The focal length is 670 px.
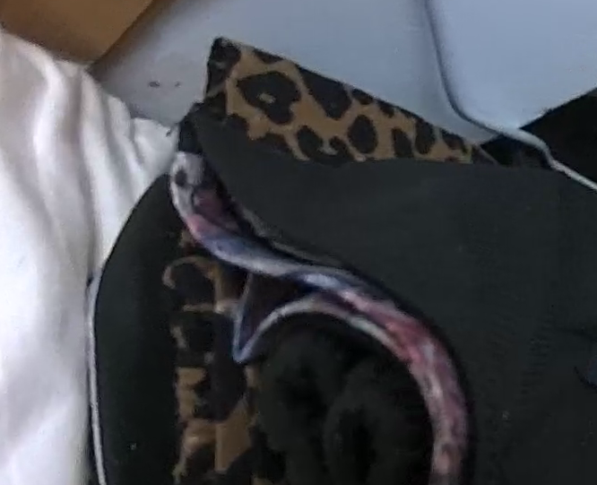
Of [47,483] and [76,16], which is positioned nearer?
[47,483]

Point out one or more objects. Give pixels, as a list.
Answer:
- black garment [472,259]
- pink-and-purple mottled cloth [436,393]

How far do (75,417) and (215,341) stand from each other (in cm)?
5.3

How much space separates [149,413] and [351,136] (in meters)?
0.123

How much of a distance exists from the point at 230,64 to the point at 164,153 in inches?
2.45

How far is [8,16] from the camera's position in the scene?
0.238 metres

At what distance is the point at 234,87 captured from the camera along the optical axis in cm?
22.1

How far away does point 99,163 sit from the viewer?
0.236 meters

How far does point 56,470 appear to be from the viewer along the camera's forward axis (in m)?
0.173

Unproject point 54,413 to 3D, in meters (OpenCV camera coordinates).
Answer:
(-0.071, 0.047, 0.178)

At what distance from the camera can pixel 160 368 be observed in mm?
186

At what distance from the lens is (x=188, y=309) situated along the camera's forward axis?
0.573ft

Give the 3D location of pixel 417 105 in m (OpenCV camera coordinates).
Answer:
(0.057, -0.068, 0.318)

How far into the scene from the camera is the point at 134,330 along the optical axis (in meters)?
0.195

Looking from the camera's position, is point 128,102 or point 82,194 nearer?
point 82,194

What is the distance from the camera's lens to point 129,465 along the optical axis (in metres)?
0.175

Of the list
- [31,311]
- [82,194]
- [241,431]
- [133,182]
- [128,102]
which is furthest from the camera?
[128,102]

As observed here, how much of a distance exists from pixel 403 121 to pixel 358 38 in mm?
45
